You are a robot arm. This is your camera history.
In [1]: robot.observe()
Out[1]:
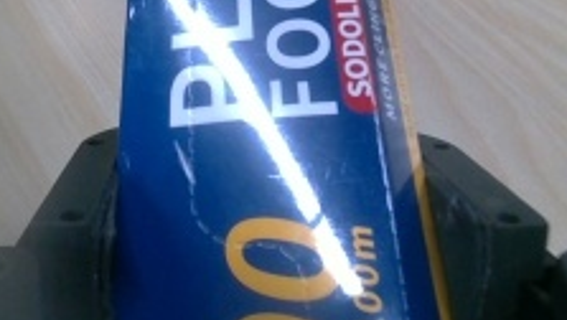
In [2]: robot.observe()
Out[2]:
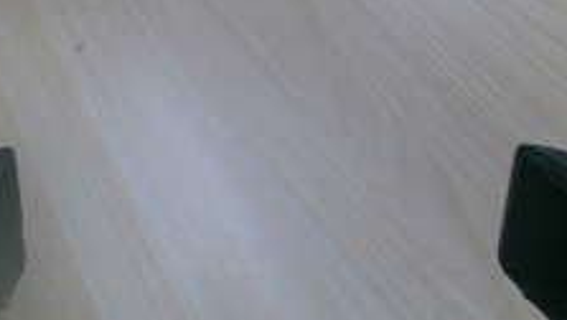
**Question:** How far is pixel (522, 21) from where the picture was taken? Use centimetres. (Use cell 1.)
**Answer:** 23.1 centimeters

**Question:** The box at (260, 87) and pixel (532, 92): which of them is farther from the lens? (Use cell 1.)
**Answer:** pixel (532, 92)

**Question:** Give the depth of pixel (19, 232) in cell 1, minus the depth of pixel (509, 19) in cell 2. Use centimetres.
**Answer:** -8.9 centimeters

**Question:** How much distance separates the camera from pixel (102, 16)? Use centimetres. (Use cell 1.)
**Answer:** 23.6 centimeters

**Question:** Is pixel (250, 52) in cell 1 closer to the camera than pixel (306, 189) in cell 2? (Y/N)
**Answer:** Y

